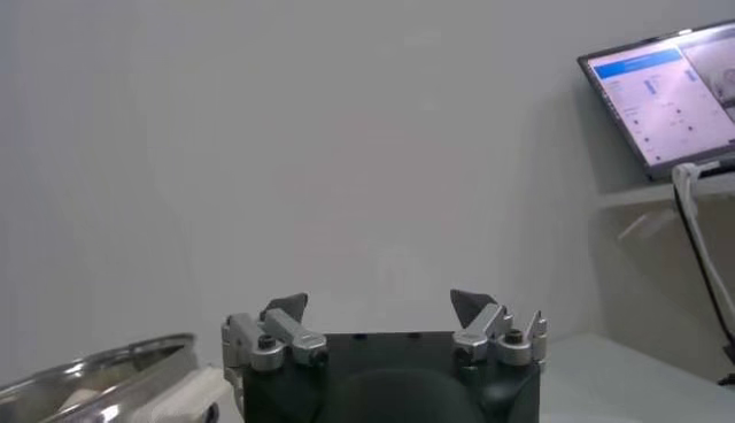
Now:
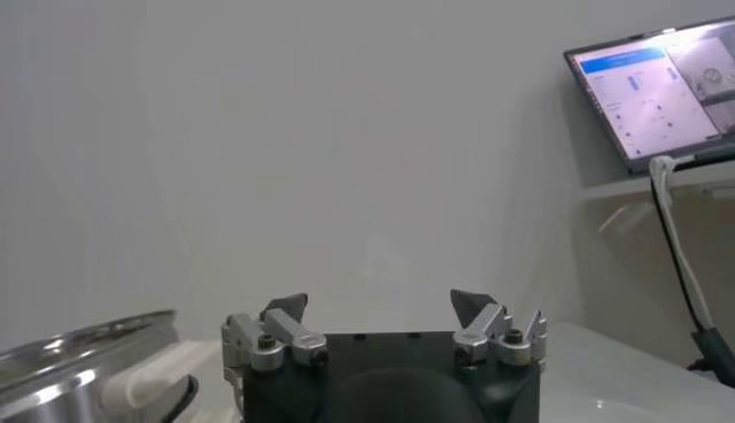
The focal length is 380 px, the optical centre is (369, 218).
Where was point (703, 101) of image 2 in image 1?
[724, 103]
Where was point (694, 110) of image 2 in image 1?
[715, 113]
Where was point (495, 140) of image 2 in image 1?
[509, 149]
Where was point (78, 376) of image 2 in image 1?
[102, 413]
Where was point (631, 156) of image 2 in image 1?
[650, 163]
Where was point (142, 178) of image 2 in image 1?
[157, 197]
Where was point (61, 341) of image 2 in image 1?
[82, 365]
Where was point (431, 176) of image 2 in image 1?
[445, 187]
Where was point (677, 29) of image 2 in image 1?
[693, 30]
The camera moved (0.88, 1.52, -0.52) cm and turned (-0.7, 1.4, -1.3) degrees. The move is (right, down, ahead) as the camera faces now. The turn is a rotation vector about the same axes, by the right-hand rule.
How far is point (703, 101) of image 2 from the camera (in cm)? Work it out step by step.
Same point in image 1: (724, 103)
Lens distortion: small
Corrected for the turn = (724, 103) rotated by (0.7, -1.4, 1.3) degrees = (711, 108)
Shift in x = 711 - 703 = 8 px, too small to triangulate
Depth ≈ 62.5 cm
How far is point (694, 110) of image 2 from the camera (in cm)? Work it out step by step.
Same point in image 1: (715, 113)
Lens distortion: small
Corrected for the turn = (715, 113) rotated by (0.7, -1.4, 1.3) degrees = (702, 118)
Shift in x = 702 - 694 = 8 px, too small to triangulate
Depth ≈ 61.9 cm
